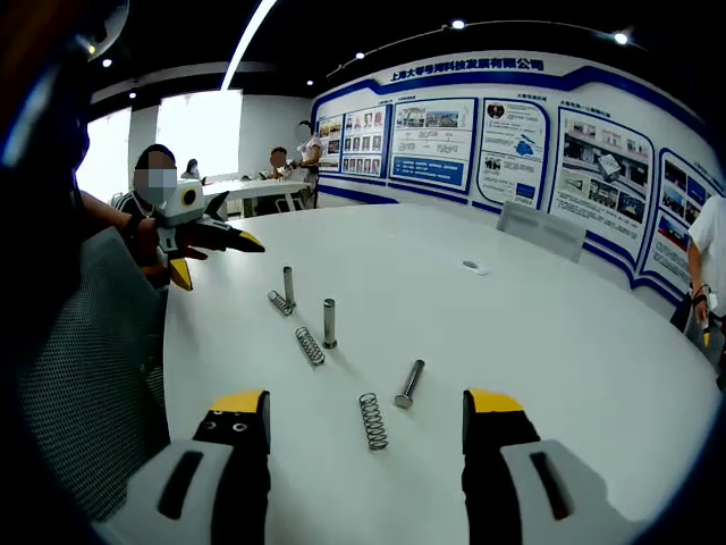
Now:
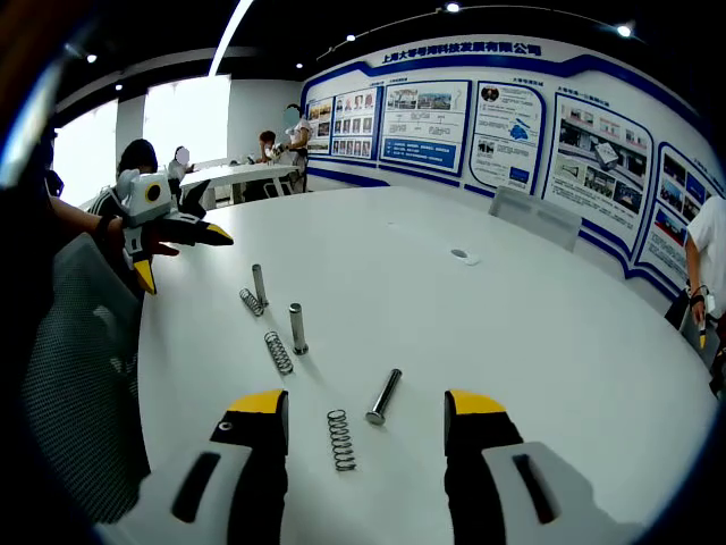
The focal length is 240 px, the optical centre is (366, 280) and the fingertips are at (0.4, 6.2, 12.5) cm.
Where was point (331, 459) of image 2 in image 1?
[364, 439]
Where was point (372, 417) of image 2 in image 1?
[401, 399]
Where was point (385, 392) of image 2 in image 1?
[413, 378]
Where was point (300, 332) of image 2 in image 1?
[331, 326]
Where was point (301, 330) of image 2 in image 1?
[332, 325]
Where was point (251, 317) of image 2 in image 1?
[280, 316]
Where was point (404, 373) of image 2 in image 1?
[426, 363]
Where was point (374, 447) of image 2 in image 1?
[402, 430]
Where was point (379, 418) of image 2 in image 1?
[408, 400]
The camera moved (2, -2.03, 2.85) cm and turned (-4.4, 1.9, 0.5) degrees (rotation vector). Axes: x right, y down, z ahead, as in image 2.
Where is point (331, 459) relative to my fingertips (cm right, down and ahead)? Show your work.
In image 1: (364, 439)
Lens distortion: too large to triangulate
Depth ≈ 14.7 cm
Right of the camera ≈ -2.7 cm
Down from the camera ≈ 13.9 cm
From the fingertips = (right, down, depth) - fingertips = (-2.7, 13.9, 14.7) - (0.4, 6.2, 12.5) = (-3.1, 7.7, 2.2) cm
Between the fingers? no
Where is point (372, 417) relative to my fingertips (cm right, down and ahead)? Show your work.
In image 1: (401, 399)
Lens distortion: too large to triangulate
Depth ≈ 17.4 cm
Right of the camera ≈ 0.5 cm
Down from the camera ≈ 11.2 cm
From the fingertips = (right, down, depth) - fingertips = (0.5, 11.2, 17.4) - (0.4, 6.2, 12.5) = (0.1, 5.0, 4.9) cm
Between the fingers? no
